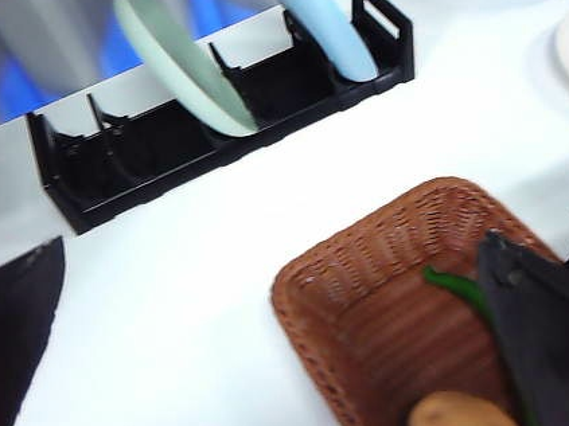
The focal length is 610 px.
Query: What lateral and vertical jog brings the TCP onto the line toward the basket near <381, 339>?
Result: Right 87 mm and down 259 mm
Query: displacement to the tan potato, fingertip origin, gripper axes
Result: Right 110 mm, down 233 mm and forward 182 mm
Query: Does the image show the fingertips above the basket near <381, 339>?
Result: Yes
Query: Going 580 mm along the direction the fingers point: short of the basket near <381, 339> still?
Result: No
